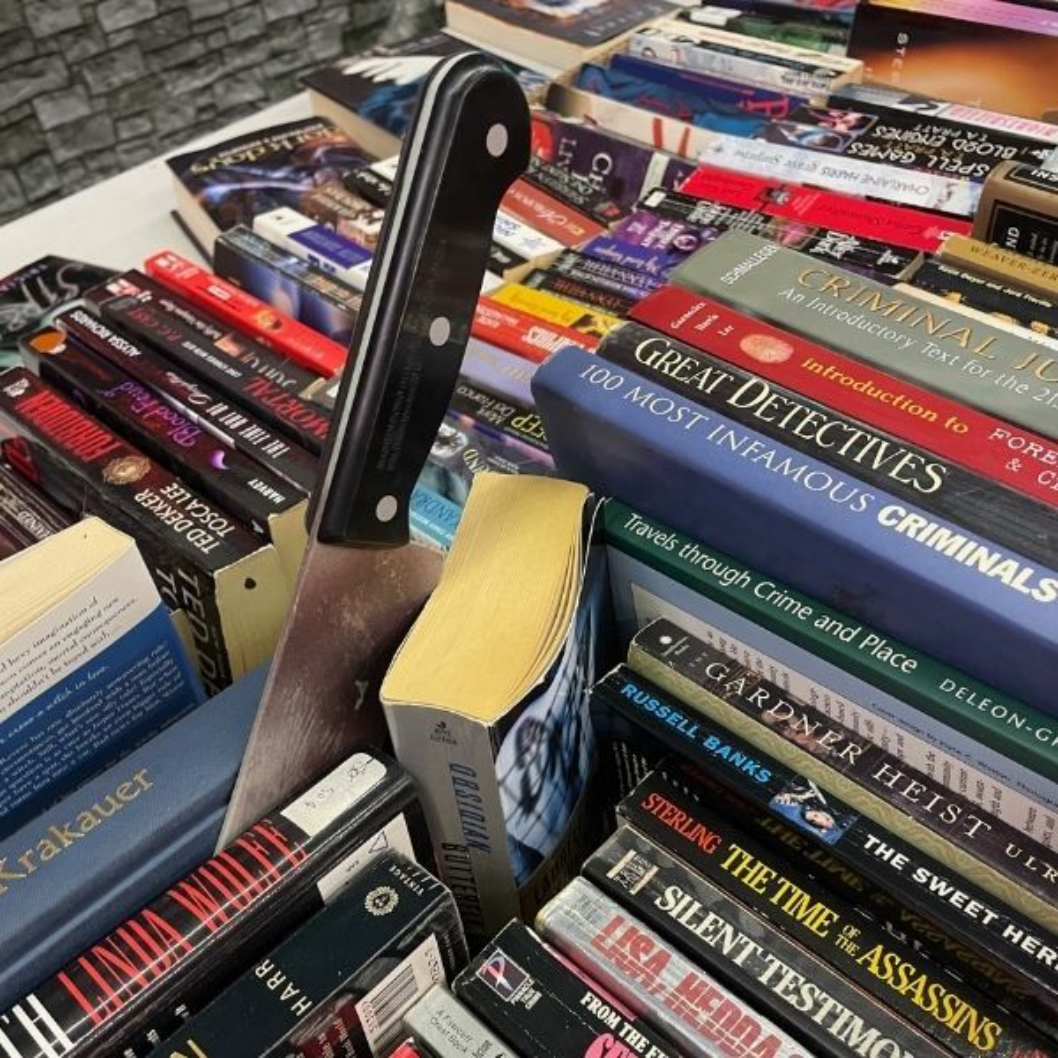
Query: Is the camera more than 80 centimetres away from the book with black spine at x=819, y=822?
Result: no
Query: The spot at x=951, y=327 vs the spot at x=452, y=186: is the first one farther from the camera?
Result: yes
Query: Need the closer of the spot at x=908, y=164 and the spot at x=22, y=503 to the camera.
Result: the spot at x=22, y=503
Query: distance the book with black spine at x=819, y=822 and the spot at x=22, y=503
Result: around 33.7 centimetres
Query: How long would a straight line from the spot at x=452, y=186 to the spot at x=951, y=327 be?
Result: around 19.3 centimetres
